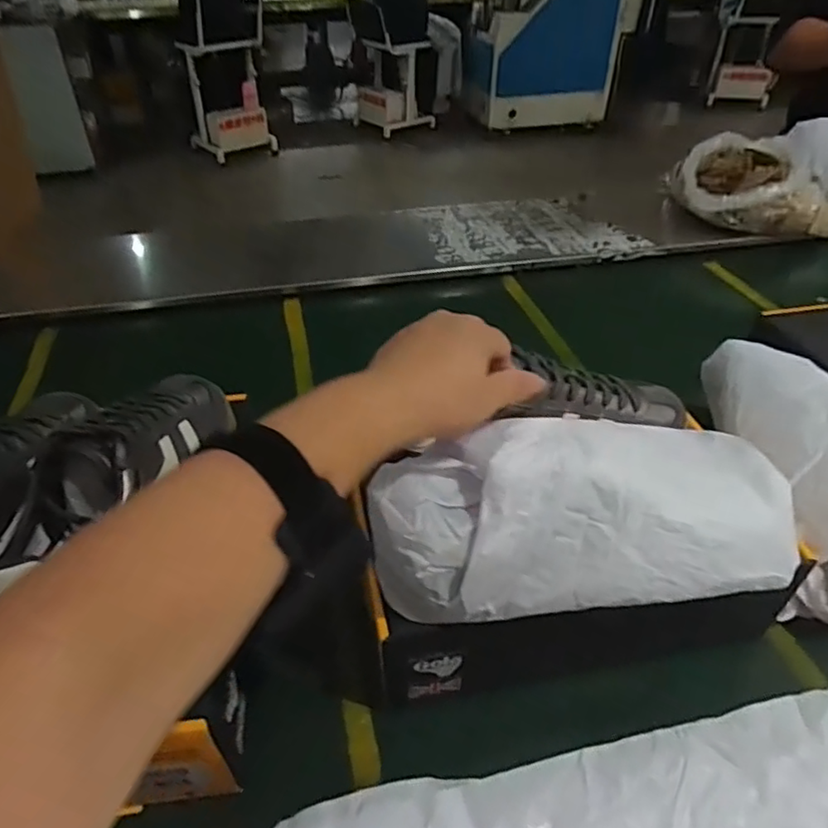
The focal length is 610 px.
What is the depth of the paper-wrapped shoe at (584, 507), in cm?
38.6
